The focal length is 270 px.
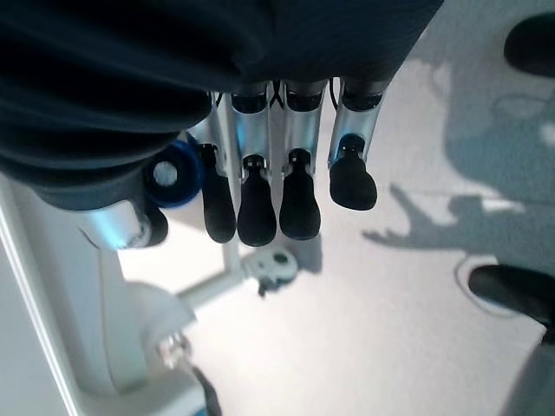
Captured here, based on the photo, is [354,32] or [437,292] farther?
[437,292]

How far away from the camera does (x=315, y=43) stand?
71mm

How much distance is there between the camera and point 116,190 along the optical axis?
0.246ft

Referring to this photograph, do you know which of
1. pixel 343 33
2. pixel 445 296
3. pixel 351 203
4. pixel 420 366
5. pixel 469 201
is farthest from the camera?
pixel 420 366

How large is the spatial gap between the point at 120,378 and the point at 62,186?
0.304 metres

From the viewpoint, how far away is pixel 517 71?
0.359 meters

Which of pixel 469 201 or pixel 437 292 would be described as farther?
pixel 437 292

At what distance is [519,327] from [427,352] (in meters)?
0.176

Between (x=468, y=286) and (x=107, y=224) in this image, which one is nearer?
(x=107, y=224)

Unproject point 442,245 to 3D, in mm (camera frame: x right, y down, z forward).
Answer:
(316, 46, 484)

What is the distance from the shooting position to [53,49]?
0.143 ft

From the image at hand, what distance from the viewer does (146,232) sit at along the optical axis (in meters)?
0.096

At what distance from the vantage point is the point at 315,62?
0.079 m

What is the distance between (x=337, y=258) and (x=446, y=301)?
22.0 cm

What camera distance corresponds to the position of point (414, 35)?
0.076 meters

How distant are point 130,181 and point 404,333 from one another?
2.202 feet

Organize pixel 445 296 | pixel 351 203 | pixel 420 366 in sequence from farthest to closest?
pixel 420 366 > pixel 445 296 > pixel 351 203

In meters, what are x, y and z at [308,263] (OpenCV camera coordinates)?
(0.114, 0.114, 0.702)

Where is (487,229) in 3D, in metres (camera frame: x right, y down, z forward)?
(0.355, 0.015, 0.432)

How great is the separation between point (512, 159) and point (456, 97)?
0.120m

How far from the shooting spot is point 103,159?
0.057 meters

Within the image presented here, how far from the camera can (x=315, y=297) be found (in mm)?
722

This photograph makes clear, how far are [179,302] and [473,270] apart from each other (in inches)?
19.90
